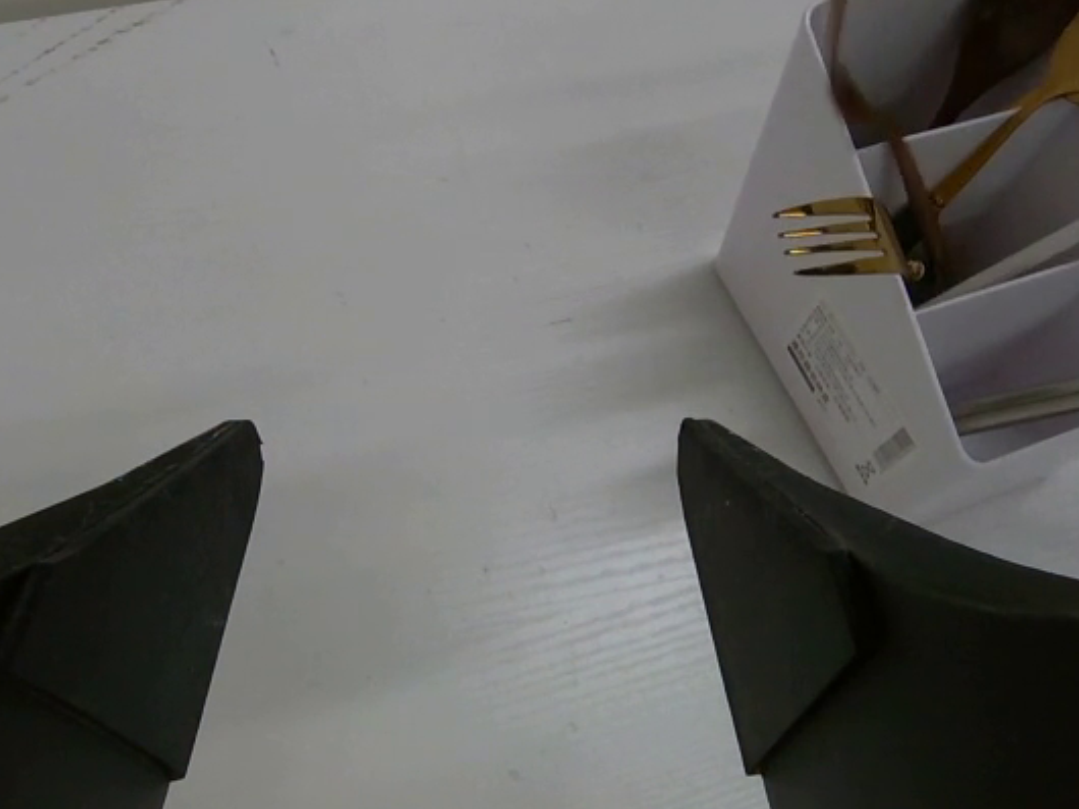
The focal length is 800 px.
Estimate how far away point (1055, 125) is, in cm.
27.6
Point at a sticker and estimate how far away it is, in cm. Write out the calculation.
Pixel: (866, 424)
Edges: (807, 320), (891, 467)
Size in pixels = √((891 − 807)² + (467 − 320)²) = 169 px
Real size ≈ 6.1 cm
Distance from the camera = focal length × real size / size in pixels = 800 × 6.1 / 169 = 28.9 cm
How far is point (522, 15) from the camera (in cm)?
45.9
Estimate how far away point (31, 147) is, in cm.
39.8
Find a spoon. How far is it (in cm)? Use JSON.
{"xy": [1025, 1], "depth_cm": 26.6}
